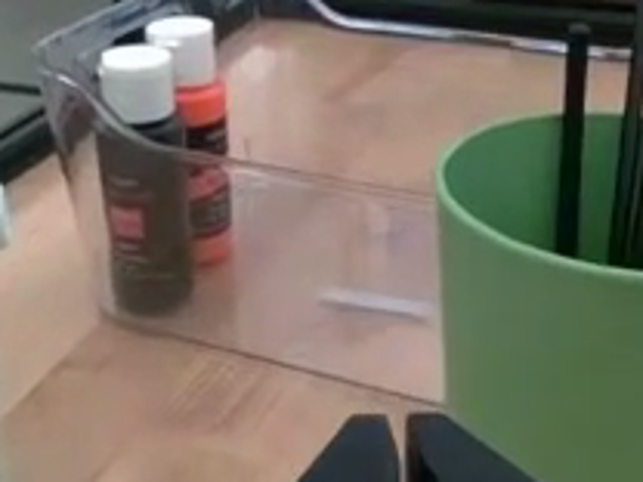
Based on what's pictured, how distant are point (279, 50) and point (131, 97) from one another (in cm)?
35.0

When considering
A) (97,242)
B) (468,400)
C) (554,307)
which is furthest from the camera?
(97,242)

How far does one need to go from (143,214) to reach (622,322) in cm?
21.1

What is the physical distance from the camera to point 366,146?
21.64 inches

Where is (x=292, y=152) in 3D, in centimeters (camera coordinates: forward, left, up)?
(54.6, 1.6, 4.8)

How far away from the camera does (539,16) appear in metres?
0.713

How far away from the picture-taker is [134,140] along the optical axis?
0.342 metres

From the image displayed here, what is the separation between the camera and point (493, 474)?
8.8 centimetres

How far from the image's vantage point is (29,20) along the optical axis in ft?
12.079

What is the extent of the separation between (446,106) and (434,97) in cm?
1.4

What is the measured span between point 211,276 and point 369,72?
325 mm

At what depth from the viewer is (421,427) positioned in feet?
0.328

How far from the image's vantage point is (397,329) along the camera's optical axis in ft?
1.162

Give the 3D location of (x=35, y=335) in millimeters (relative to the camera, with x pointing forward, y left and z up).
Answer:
(387, 112, -37)

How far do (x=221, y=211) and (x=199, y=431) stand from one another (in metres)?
0.075

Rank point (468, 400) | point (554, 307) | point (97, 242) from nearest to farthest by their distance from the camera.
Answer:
point (554, 307), point (468, 400), point (97, 242)

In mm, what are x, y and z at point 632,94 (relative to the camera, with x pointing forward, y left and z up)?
(249, -76, 36)

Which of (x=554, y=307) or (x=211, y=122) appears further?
(x=211, y=122)

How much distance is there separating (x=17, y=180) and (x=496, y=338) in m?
0.364

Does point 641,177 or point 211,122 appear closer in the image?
point 641,177

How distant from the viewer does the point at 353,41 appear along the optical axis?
2.359 ft

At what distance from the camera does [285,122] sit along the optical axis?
58.2 cm
